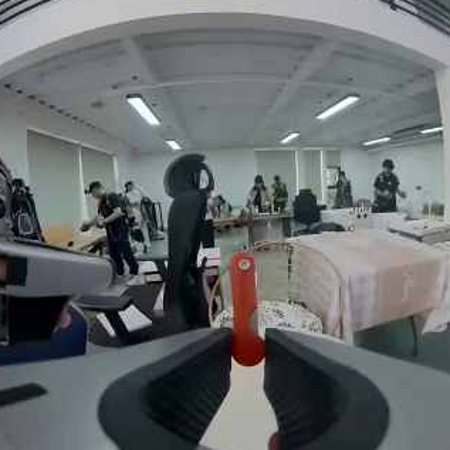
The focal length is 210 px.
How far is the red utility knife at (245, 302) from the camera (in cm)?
9.1
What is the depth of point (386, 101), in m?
3.294
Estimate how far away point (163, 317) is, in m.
0.898
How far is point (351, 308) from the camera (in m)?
0.767
